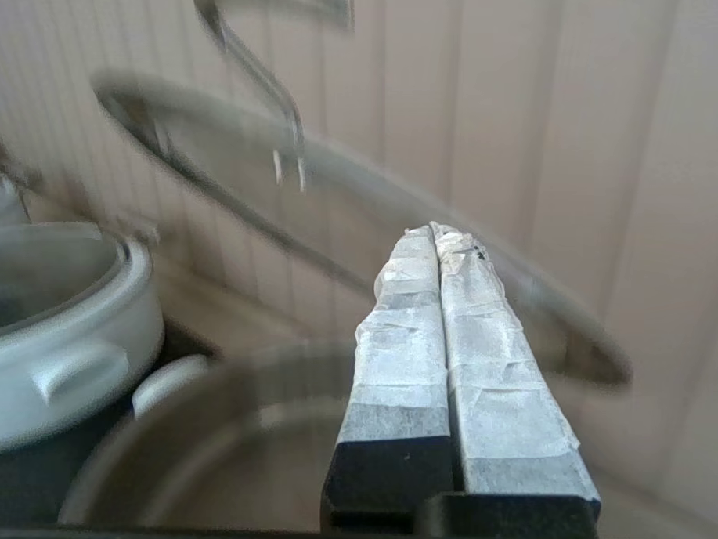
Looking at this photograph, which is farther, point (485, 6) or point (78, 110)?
point (78, 110)

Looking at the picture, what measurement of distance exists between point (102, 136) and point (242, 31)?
42.7 cm

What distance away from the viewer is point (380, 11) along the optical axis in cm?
41.3

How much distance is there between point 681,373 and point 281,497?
13.72 inches

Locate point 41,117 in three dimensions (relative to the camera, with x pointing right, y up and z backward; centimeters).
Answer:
(-57.7, 27.6, -95.0)

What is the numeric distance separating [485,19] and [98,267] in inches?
22.61

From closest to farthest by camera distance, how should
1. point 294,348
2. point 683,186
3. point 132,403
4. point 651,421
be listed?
point 683,186 → point 651,421 → point 294,348 → point 132,403

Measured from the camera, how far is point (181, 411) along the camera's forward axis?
1.459ft

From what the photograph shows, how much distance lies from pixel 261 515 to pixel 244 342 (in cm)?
26.6

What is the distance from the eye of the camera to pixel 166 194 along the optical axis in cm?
77.4

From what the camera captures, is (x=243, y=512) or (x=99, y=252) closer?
(x=243, y=512)

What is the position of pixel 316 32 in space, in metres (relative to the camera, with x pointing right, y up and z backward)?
(-0.039, 0.218, -0.465)

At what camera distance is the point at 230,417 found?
0.478 metres

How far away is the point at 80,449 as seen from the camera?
53.5 cm

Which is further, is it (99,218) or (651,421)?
(99,218)

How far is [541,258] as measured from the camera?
1.328ft

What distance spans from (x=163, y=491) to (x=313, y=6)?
443 millimetres

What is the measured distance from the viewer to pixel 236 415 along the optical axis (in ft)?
1.577

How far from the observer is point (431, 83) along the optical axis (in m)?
0.408

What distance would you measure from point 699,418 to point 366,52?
402 millimetres

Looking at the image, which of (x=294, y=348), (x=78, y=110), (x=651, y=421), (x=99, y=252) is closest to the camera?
(x=651, y=421)

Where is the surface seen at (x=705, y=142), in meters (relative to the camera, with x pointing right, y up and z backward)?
(0.215, 0.079, -0.295)

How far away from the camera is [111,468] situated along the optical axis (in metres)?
0.385
